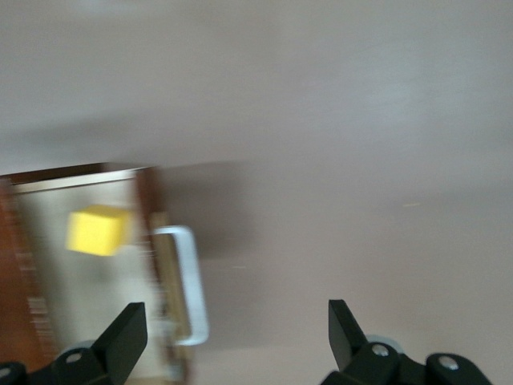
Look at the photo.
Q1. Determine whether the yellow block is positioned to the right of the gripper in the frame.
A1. no

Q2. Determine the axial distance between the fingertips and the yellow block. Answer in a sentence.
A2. Along the gripper's pointing direction, the yellow block lies ahead of the fingertips by 0.224 metres.

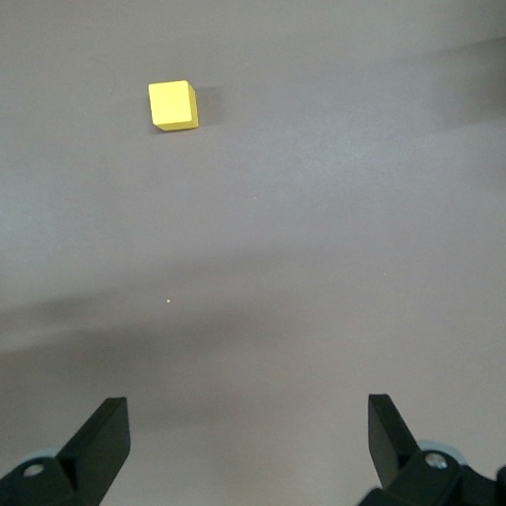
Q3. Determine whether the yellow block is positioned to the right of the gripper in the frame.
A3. no

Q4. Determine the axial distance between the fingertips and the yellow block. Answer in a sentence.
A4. Along the gripper's pointing direction, the yellow block lies ahead of the fingertips by 0.365 metres.

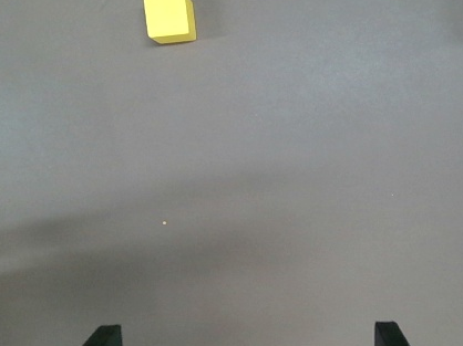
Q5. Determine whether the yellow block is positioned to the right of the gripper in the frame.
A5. no

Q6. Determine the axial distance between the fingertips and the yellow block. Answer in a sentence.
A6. Along the gripper's pointing direction, the yellow block lies ahead of the fingertips by 0.363 metres.

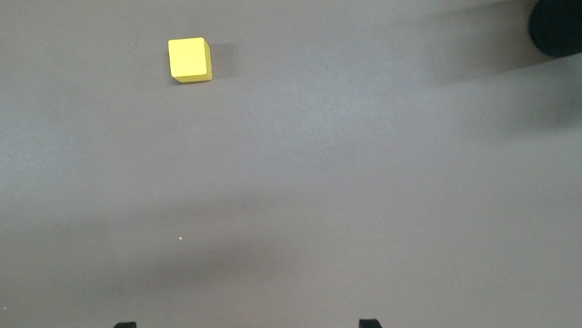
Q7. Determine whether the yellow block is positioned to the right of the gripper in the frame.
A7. no

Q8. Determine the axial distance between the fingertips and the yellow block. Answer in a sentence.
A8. Along the gripper's pointing direction, the yellow block lies ahead of the fingertips by 0.371 metres.

